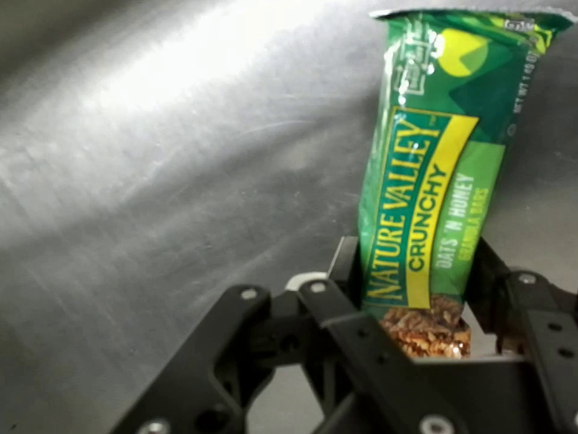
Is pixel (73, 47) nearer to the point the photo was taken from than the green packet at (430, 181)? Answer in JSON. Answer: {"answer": false}
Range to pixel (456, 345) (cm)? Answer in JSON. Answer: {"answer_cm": 13.9}
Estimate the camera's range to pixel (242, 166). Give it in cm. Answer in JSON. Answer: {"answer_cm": 18.0}
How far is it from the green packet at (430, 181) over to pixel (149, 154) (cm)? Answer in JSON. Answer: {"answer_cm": 11.6}
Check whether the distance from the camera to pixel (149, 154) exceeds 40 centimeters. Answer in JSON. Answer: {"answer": false}
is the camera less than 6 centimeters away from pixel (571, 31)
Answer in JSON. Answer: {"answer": false}
